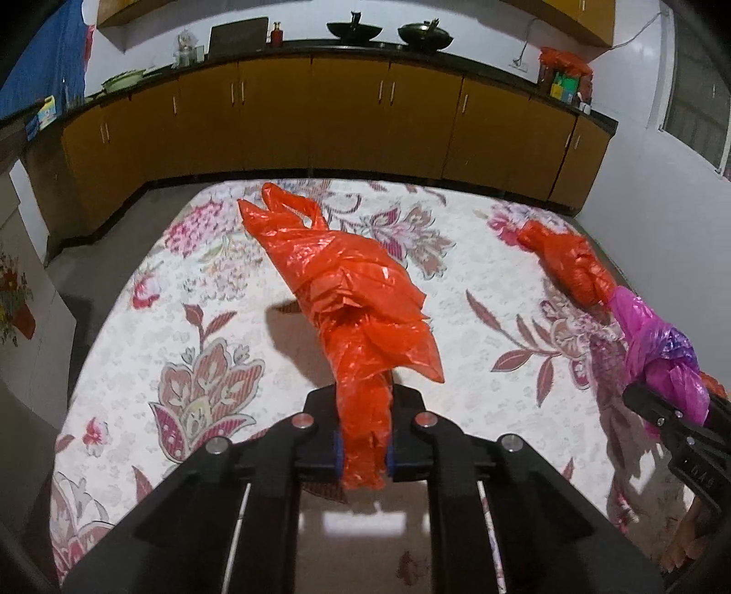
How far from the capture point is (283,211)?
129mm

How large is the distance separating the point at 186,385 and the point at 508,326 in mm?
225

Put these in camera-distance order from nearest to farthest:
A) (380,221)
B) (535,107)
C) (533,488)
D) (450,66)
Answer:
1. (533,488)
2. (380,221)
3. (450,66)
4. (535,107)

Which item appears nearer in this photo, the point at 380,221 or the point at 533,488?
the point at 533,488

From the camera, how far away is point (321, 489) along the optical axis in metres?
0.11

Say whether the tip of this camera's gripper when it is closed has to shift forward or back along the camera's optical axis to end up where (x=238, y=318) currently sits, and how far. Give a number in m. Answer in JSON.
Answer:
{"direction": "forward", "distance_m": 0.046}

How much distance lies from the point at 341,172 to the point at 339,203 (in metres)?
1.33

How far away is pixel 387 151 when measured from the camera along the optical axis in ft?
4.46

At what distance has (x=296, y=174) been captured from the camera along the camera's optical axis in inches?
57.17

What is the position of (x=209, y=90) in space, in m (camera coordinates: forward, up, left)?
(0.996, 1.088, 0.808)

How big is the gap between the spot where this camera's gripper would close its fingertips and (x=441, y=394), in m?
0.06

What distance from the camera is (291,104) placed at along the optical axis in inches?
44.72

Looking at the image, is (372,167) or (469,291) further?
(372,167)

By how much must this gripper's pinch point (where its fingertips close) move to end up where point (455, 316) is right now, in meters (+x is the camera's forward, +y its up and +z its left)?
(0.065, 0.022, -0.066)

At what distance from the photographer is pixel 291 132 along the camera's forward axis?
1251 millimetres

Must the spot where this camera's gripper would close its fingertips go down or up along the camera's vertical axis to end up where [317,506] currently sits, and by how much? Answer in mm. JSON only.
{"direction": "down", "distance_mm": 64}

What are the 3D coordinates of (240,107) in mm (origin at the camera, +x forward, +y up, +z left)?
(1106, 992, 640)

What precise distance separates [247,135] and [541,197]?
1843mm

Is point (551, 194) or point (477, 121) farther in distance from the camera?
point (551, 194)

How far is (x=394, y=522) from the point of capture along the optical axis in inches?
3.99

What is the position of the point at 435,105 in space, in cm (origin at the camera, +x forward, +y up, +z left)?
(115.2, 98.3, -36.4)

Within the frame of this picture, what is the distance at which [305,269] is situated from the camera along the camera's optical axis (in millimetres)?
105

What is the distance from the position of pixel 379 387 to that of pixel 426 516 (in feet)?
0.28

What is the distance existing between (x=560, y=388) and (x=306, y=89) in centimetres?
149.3

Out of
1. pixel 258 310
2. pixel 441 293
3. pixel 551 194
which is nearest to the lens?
pixel 258 310

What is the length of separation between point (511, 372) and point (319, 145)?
147.8cm

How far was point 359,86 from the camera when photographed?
1084 millimetres
